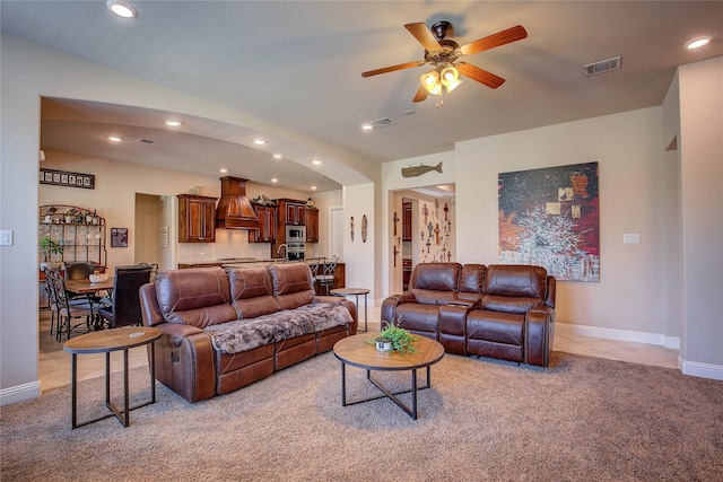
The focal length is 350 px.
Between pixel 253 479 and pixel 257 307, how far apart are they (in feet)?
6.40

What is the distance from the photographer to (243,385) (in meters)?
2.89

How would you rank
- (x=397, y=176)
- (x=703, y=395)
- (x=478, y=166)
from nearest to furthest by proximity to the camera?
(x=703, y=395) < (x=478, y=166) < (x=397, y=176)

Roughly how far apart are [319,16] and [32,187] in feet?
8.51

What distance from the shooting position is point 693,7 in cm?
235

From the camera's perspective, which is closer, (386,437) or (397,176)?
(386,437)

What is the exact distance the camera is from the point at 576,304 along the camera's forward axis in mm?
4590

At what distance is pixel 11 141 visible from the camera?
2.64m

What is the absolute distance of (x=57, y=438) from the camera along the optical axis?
85.4 inches

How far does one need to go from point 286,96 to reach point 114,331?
8.90 feet

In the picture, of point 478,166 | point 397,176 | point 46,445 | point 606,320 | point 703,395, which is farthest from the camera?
point 397,176

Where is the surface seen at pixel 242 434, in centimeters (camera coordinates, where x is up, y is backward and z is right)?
(-124, -222, -77)

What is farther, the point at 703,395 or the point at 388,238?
the point at 388,238

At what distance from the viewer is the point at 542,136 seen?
15.7 ft

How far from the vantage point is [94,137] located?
5137mm

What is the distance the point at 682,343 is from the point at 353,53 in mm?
4037

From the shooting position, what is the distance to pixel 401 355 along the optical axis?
2.51m

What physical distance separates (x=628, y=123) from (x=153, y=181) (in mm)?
8039

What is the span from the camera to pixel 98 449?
2.06 meters

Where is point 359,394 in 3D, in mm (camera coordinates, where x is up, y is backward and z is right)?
(-1239, -2791, -14)

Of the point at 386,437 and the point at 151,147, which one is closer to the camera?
the point at 386,437

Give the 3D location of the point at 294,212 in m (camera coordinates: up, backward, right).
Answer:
(0.76, -9.34, -1.81)

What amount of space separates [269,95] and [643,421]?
4.24 metres
